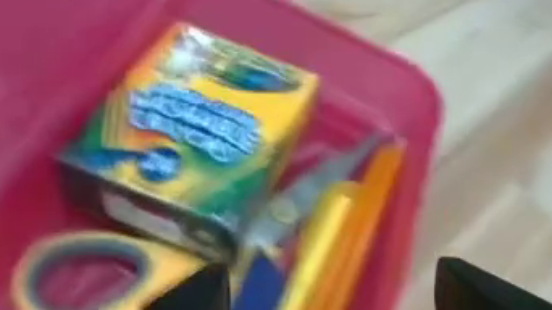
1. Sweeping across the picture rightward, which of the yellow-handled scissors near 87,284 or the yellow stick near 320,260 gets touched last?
the yellow stick
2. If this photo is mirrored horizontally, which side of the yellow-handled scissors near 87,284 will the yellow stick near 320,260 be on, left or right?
left
